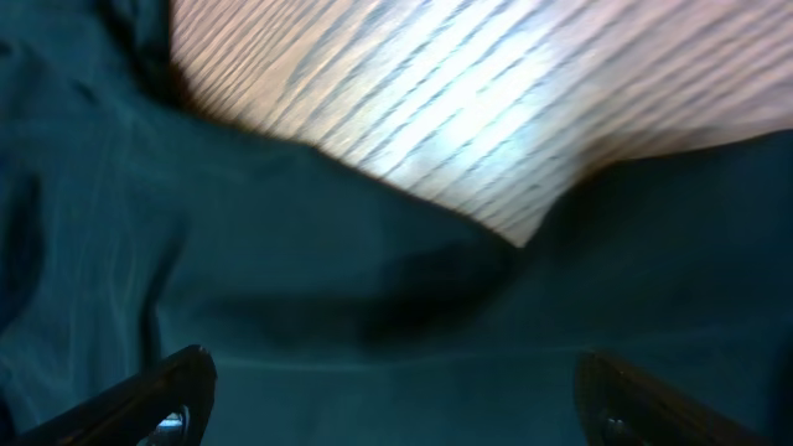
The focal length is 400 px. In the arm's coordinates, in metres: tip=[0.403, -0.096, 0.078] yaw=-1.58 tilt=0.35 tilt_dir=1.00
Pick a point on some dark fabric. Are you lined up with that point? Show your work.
Dark fabric: at (394, 332)
Going straight down, the gripper lands at: (452, 258)
Gap right in the picture ≈ -0.026 m
Gap up in the picture ≈ -0.039 m
Picture right, in the arm's axes = (cos(yaw), sin(yaw)) = (cos(-1.58), sin(-1.58)) = (-0.009, -1.000)
Picture up, in the arm's axes = (-sin(yaw), cos(yaw)) = (1.000, -0.009)
Move = gap right · picture right + gap up · picture up = -0.026 · (-0.009, -1.000) + (-0.039) · (1.000, -0.009) = (-0.039, 0.026) m
Goal = tip + move = (0.403, -0.096) + (-0.039, 0.026) = (0.364, -0.070) m
Length of the move = √((-0.039)² + 0.026²) = 0.047 m
Lined up (within 0.02 m)? 0.047 ≥ 0.02, so no
